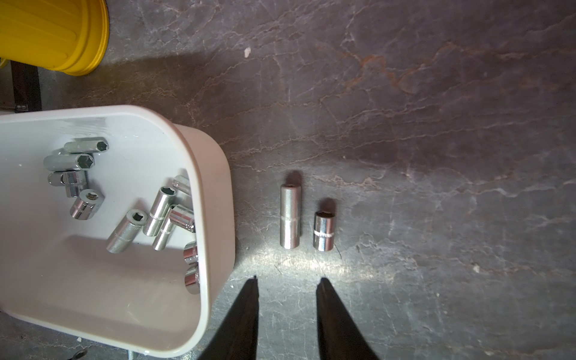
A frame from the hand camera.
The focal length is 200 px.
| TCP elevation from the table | 83 millimetres |
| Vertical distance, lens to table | 167 millimetres |
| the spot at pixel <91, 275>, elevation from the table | 15 millimetres |
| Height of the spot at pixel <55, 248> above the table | 16 millimetres |
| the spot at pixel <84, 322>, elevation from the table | 60 millimetres |
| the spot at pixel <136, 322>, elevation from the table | 51 millimetres |
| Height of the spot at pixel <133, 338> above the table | 63 millimetres |
